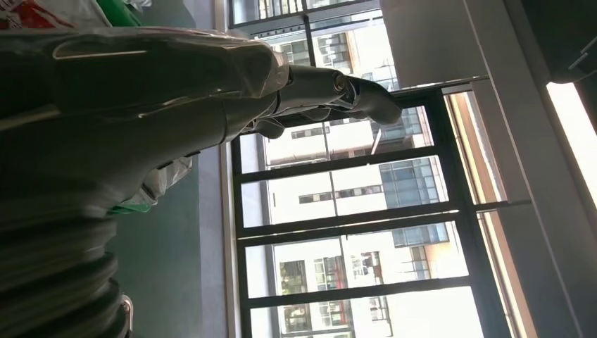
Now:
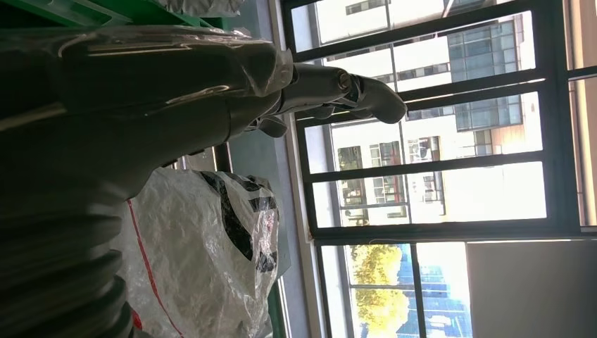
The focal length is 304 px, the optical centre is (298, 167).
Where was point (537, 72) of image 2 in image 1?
[451, 204]
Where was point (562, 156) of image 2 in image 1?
[487, 281]
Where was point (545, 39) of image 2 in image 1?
[454, 177]
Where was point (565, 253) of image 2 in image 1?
out of view
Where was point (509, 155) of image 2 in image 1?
[442, 279]
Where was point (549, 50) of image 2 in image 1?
[458, 185]
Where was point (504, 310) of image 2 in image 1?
out of view
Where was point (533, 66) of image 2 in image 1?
[447, 199]
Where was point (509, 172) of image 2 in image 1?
[444, 296]
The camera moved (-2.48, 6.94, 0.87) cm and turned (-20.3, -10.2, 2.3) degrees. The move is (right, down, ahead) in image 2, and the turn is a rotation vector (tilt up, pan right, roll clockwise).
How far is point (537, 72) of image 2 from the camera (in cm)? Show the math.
In image 1: (451, 204)
Lens distortion: small
Without the rotation = (451, 204) rotated by (20.3, 10.2, -2.3) degrees = (531, 84)
Disparity in y = 84 − 72 = 12 px
Pixels from centre = 84 − 167 = -83 px
Depth = (focal length × move down − pixels from centre × move ahead) ÷ disparity = (304 × 6.94 − (-83) × 0.87) ÷ 12 = (2109.76 − (-72.21)) ÷ 12 = 2181.97 ÷ 12 = 181.8 cm
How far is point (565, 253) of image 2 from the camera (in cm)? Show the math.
In image 1: out of view, so can't triangulate
Depth by eye ≈ 191.8 cm
